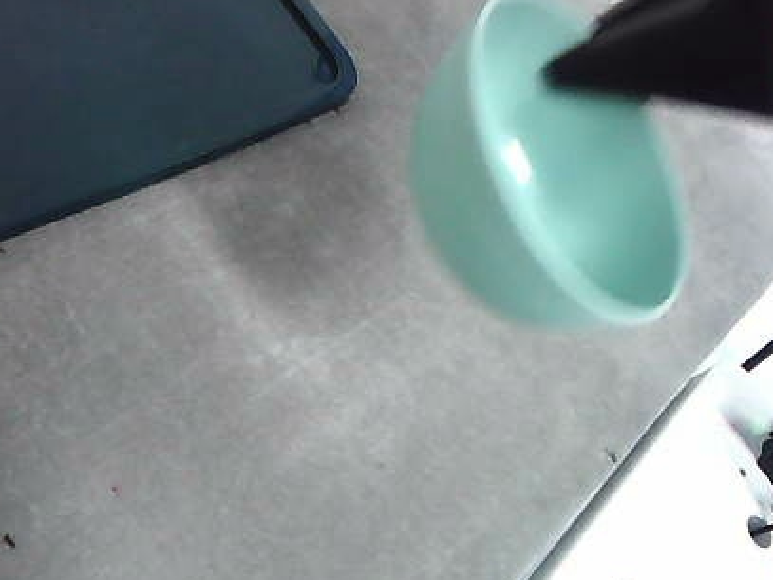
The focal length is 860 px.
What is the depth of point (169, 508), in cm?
34.5
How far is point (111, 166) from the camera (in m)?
0.391
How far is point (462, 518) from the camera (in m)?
0.414
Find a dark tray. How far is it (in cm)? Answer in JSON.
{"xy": [54, 84], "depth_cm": 39.4}
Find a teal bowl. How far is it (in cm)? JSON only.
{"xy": [544, 185], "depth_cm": 37.6}
